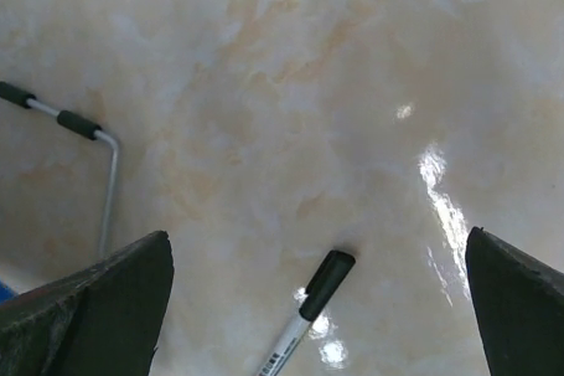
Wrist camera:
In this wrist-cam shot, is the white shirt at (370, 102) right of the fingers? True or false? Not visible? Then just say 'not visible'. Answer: not visible
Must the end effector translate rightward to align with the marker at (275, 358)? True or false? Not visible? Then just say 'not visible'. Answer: false
